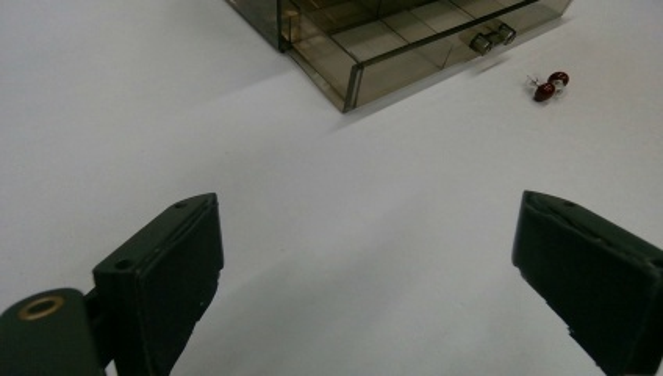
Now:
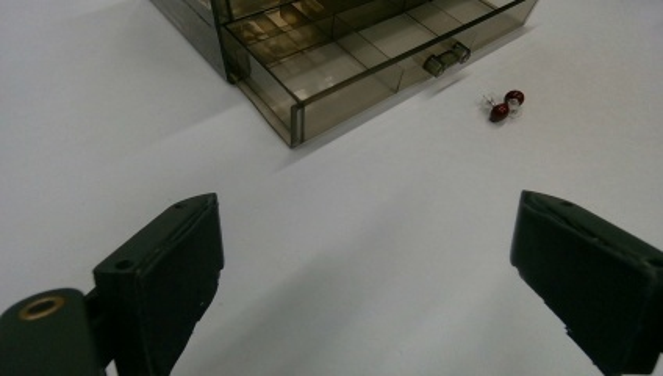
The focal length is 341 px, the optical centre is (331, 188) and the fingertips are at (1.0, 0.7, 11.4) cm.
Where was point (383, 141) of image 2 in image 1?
[432, 113]
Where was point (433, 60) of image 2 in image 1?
[481, 38]
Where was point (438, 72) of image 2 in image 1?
[485, 50]
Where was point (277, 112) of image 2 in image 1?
[329, 78]
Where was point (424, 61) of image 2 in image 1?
[471, 39]
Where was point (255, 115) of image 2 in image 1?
[306, 81]
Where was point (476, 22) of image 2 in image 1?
[518, 6]
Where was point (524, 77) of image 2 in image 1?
[566, 63]
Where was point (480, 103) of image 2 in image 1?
[524, 84]
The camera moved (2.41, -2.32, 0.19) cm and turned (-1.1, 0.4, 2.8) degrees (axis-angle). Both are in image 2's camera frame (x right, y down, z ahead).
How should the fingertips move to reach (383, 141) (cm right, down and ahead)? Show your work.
Same point in image 1: (432, 113)
Lens distortion: small
With the camera's turn undone = (432, 113) rotated by (1.1, -0.4, -2.8) degrees = (426, 101)
Disparity in x = 426 - 383 = 43 px
Pixels from centre = 426 - 331 = 95 px
Depth = (focal length * move right - pixels from centre * move ahead) / disparity = (341 * 2.41 - 95 * 0.19) / 43 = (821.81 - 18.05) / 43 = 803.76 / 43 = 18.7 cm
Right of the camera = (x - centre x) * depth / focal length = (383 - 331) * 18.7 / 341 = 2.9 cm
Down from the camera = (y - centre y) * depth / focal length = (141 - 188) * 18.7 / 341 = -2.6 cm
Offset = (right, down, depth) - fingertips = (2.9, -2.6, 18.7) - (1.0, 0.7, 11.4) = (1.9, -3.3, 7.3) cm
Between the fingers? no
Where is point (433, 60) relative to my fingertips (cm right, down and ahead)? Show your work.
Same point in image 1: (481, 38)
Lens distortion: small
With the camera's turn undone = (481, 38) rotated by (1.1, -0.4, -2.8) degrees = (472, 23)
Disparity in x = 472 - 433 = 39 px
Pixels from centre = 472 - 331 = 141 px
Depth = (focal length * move right - pixels from centre * move ahead) / disparity = (341 * 2.41 - 141 * 0.19) / 39 = (821.81 - 26.79) / 39 = 795.02 / 39 = 20.4 cm
Right of the camera = (x - centre x) * depth / focal length = (433 - 331) * 20.4 / 341 = 6.1 cm
Down from the camera = (y - centre y) * depth / focal length = (60 - 188) * 20.4 / 341 = -7.7 cm
Offset = (right, down, depth) - fingertips = (6.1, -7.7, 20.4) - (1.0, 0.7, 11.4) = (5.1, -8.4, 9.0) cm
Between the fingers? no
